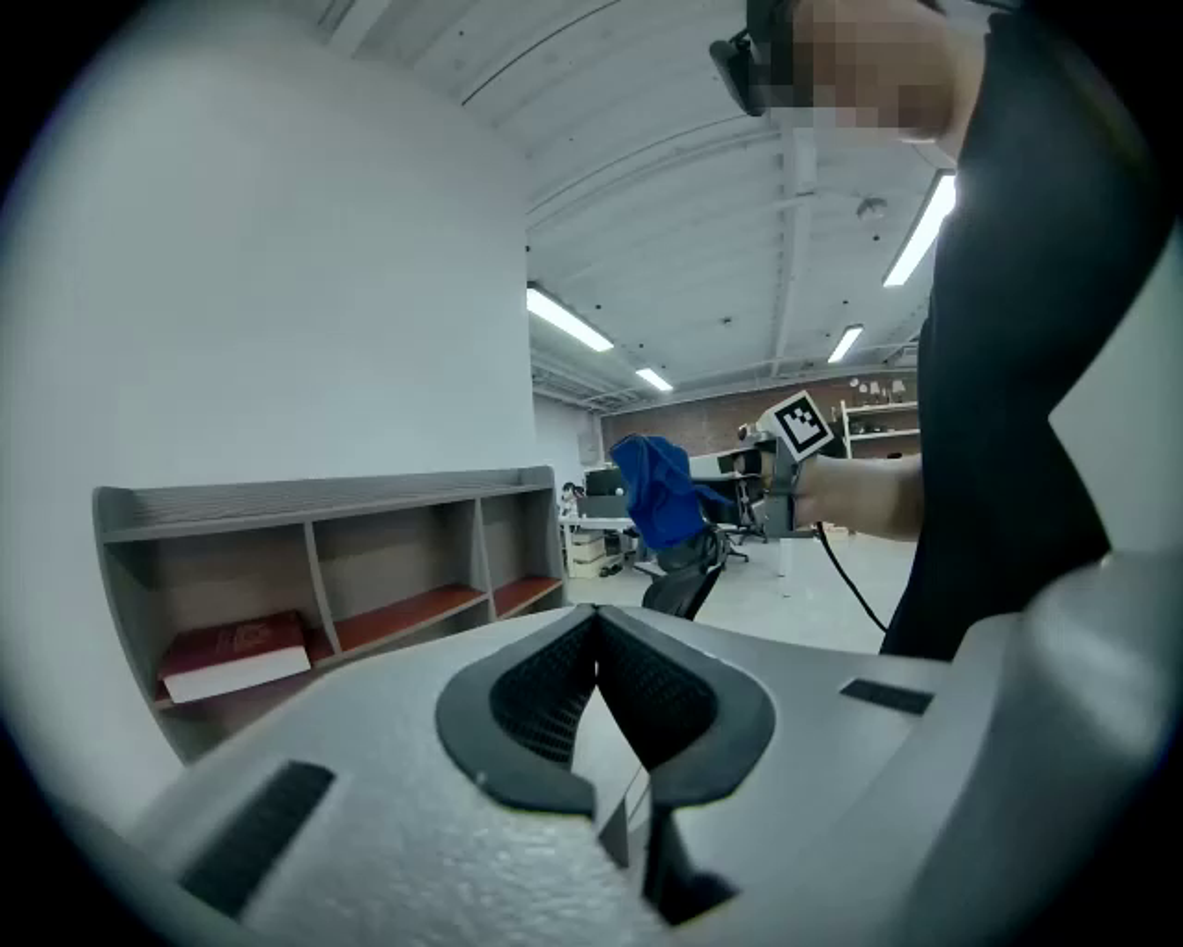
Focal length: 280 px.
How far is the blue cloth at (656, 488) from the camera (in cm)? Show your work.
Actual size ≈ 13.9 cm
Edges: (616, 444), (696, 531)
Size in pixels = √((696 - 616)² + (531 - 444)²) = 118 px
Depth = focal length · actual size / size in pixels = 280 · 13.9 / 118 = 33.0 cm
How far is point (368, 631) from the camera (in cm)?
35.8
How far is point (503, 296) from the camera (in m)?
0.830
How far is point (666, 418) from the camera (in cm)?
490.4
